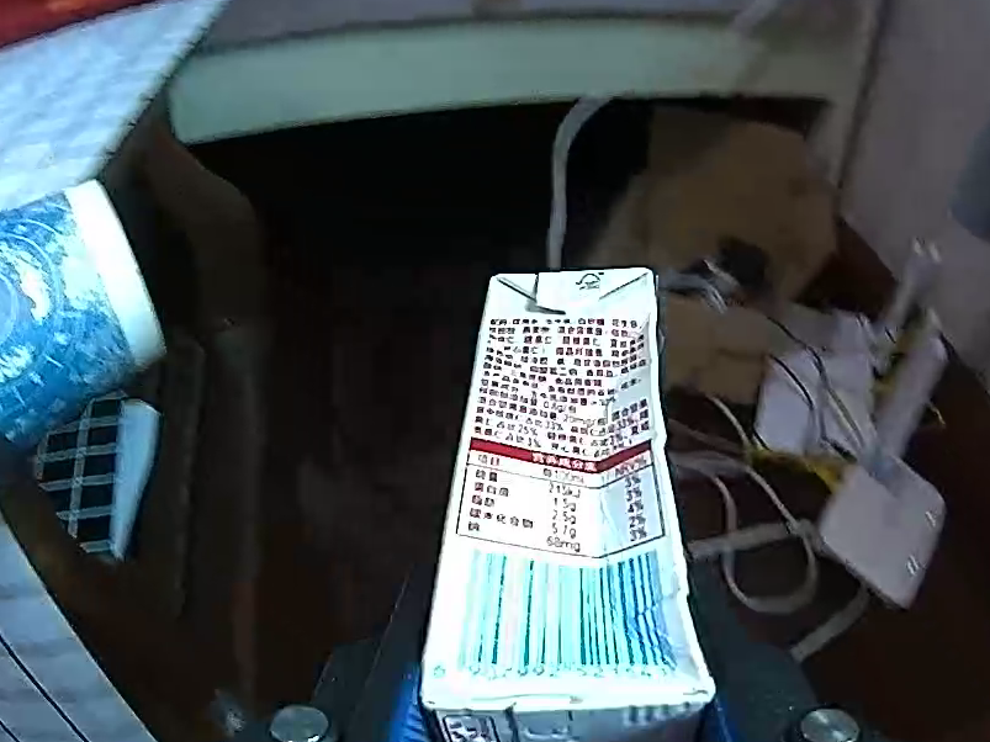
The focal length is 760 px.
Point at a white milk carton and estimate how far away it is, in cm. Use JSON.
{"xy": [566, 687], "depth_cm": 8.7}
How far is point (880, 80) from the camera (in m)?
0.838
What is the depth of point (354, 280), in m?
0.972
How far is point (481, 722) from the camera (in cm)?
8.8
